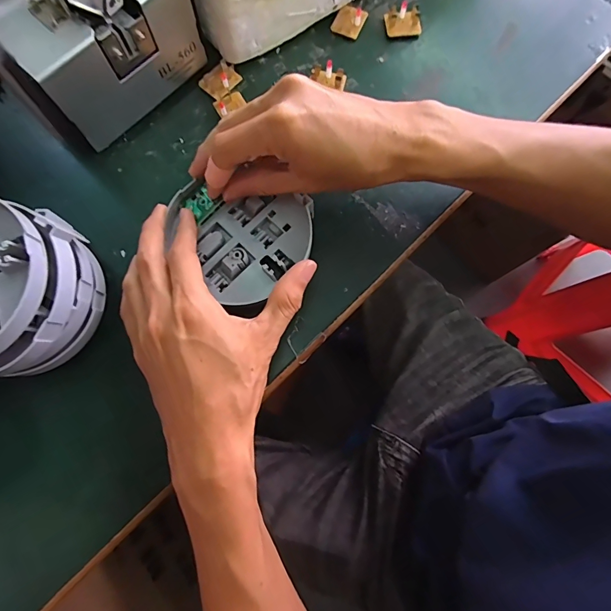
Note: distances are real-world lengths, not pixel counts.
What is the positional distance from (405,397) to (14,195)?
17.24 inches

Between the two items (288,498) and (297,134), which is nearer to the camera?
(297,134)

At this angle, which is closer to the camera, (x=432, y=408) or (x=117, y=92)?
(x=117, y=92)

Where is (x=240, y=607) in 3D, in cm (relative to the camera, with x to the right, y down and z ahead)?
(-3.6, 17.0, 21.8)

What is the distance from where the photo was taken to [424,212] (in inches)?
11.76

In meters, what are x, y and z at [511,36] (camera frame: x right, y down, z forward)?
(0.182, -0.238, 0.336)

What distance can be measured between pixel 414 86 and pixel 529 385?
0.349 meters

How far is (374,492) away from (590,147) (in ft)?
1.258

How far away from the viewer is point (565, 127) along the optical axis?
0.245 m

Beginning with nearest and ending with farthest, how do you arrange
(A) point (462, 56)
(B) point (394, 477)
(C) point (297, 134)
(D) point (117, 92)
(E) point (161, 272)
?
(C) point (297, 134) < (E) point (161, 272) < (D) point (117, 92) < (A) point (462, 56) < (B) point (394, 477)

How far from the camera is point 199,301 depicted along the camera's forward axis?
0.754 feet

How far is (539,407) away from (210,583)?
0.366 m

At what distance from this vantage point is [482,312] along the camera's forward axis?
115.7cm

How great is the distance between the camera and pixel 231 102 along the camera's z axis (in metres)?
0.314

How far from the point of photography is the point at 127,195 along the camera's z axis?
0.995ft

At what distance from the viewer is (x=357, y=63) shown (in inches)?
13.04

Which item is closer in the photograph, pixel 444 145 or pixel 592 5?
pixel 444 145

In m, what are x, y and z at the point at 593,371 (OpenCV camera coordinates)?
(0.826, 0.189, 1.098)

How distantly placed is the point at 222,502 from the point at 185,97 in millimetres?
309

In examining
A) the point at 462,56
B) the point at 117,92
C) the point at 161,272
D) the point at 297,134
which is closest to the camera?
the point at 297,134

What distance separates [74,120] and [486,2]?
36.1cm

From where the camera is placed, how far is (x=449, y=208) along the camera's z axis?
30.0 centimetres

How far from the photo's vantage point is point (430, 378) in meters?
0.472
